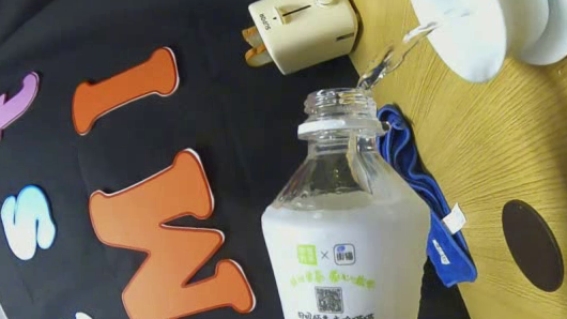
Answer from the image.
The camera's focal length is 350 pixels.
Give the 3D distance separating pixel [556, 233] and pixel [247, 285].
53.1 cm
Distance to pixel [197, 270] exceeds distance to pixel [453, 8] by how much?
48.1 cm
Work out whether pixel [221, 312] or pixel [556, 233] is the more distant one.
pixel [221, 312]
Between pixel [247, 285] and pixel [306, 33], what's closest to the camera?
pixel [306, 33]
Please give distance of pixel [197, 270] from pixel [306, 33].
50.1 cm
